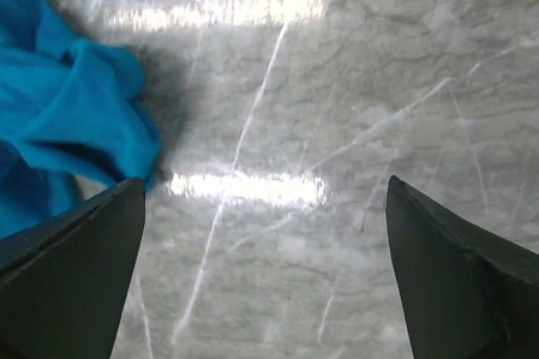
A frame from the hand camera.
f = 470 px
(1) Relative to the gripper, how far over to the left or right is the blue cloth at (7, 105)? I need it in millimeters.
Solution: 129 millimetres left
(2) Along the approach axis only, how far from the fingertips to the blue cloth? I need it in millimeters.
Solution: 75 millimetres
